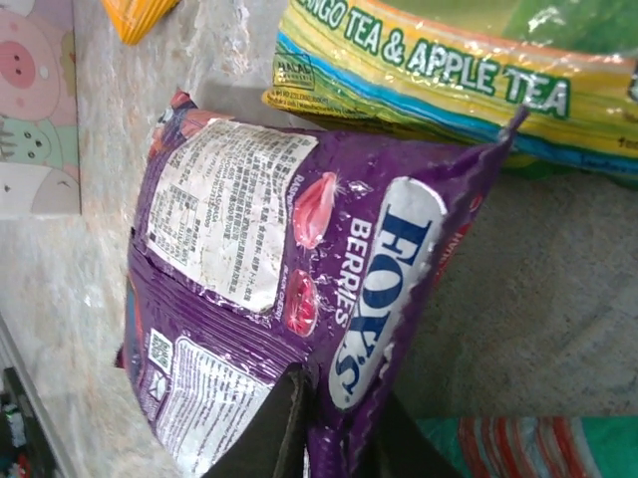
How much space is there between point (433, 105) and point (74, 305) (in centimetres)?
33.5

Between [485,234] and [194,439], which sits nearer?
[485,234]

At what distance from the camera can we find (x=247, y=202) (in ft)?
0.326

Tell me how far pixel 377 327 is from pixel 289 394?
22 millimetres

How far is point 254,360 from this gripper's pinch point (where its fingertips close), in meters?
0.022

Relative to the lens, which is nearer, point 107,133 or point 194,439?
point 194,439

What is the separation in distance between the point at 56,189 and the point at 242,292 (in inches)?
9.37

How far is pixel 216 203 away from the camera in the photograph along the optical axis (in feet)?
0.348

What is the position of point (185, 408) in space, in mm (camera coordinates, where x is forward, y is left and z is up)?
(119, 42, -52)

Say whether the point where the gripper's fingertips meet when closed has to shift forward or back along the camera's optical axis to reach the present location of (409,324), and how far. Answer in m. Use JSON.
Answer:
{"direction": "back", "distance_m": 0.026}

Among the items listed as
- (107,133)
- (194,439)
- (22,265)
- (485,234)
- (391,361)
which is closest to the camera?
(391,361)

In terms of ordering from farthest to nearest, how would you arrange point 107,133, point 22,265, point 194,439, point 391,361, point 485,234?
point 22,265
point 107,133
point 194,439
point 485,234
point 391,361

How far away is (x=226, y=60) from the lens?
15.8 cm

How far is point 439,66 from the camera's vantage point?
0.227ft

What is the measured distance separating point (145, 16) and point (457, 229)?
7.26 inches

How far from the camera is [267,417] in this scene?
66 millimetres

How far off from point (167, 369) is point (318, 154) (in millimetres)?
86

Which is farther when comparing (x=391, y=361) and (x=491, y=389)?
(x=491, y=389)

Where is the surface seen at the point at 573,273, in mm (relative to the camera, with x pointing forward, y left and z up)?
(80, -52, -7)

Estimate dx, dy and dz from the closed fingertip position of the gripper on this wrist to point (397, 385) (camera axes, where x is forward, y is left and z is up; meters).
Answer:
(0.014, -0.019, -0.006)

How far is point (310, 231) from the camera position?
3.42 inches

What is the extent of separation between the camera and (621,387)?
7.5cm

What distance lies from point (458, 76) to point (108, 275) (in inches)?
10.16

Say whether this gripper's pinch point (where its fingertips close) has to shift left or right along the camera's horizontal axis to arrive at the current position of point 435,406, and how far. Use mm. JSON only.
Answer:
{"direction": "right", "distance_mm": 27}

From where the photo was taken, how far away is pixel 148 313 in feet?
0.426

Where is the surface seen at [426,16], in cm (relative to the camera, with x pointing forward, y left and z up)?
(6.9, -1.8, 4.0)

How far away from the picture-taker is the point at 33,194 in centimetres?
25.8
